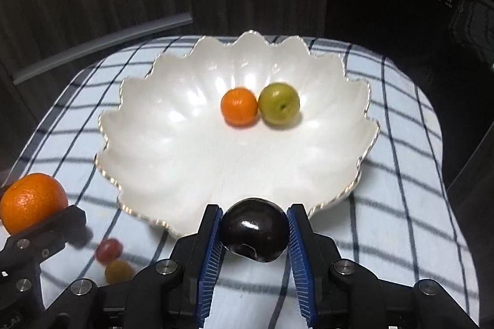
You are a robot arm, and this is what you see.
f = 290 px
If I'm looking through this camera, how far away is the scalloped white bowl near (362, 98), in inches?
About 11.0 in from the camera.

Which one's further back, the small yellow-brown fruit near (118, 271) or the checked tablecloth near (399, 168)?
the checked tablecloth

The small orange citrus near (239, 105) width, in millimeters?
I'd put it at 43 mm.

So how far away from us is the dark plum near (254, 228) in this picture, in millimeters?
Its depth is about 107 mm.

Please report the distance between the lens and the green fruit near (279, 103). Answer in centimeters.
It's 31.1 cm away.

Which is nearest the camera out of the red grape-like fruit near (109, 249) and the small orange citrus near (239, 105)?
The red grape-like fruit is in front.

